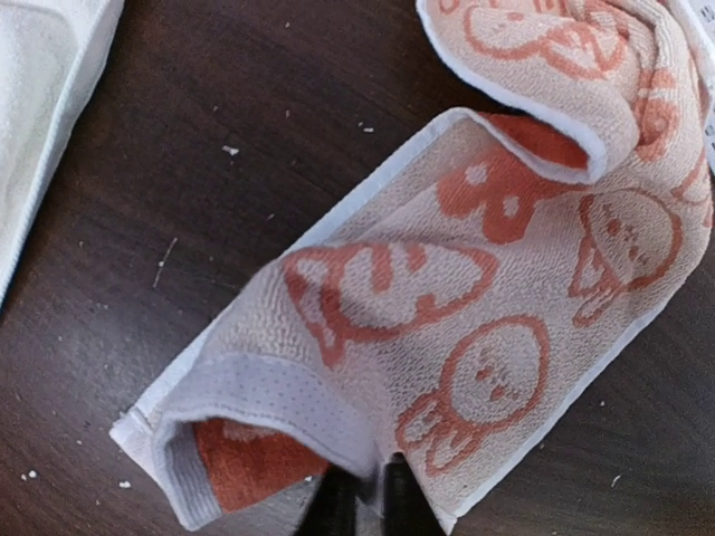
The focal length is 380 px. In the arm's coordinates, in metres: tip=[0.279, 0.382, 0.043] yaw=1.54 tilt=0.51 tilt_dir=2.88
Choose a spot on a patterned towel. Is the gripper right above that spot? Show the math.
Patterned towel: at (436, 323)
Where the gripper would land: (369, 468)
Error right in the picture ≈ 0.021 m
Error up in the picture ≈ 0.039 m
Picture right, in the arm's axes = (cos(yaw), sin(yaw)) = (cos(1.54), sin(1.54)) = (0.031, 1.000)
Picture up, in the arm's axes = (-sin(yaw), cos(yaw)) = (-1.000, 0.031)
Move = error right × picture right + error up × picture up = 0.021 × (0.031, 1.000) + 0.039 × (-1.000, 0.031) = (-0.038, 0.022) m
Goal = tip + move = (0.279, 0.382) + (-0.038, 0.022) = (0.241, 0.404) m
Distance to move = √((-0.038)² + 0.022²) = 0.044 m
Lined up (within 0.02 m)? 0.044 ≥ 0.02, so no
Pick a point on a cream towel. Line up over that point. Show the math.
Cream towel: at (60, 75)
Where the gripper would land: (369, 468)
Error right in the picture ≈ -0.113 m
Error up in the picture ≈ 0.128 m
Picture right, in the arm's axes = (cos(yaw), sin(yaw)) = (cos(1.54), sin(1.54)) = (0.031, 1.000)
Picture up, in the arm's axes = (-sin(yaw), cos(yaw)) = (-1.000, 0.031)
Move = error right × picture right + error up × picture up = -0.113 × (0.031, 1.000) + 0.128 × (-1.000, 0.031) = (-0.132, -0.109) m
Goal = tip + move = (0.279, 0.382) + (-0.132, -0.109) = (0.147, 0.273) m
Distance to move = √((-0.132)² + (-0.109)²) = 0.171 m
Lined up already (within 0.02 m)? 0.171 ≥ 0.02, so no
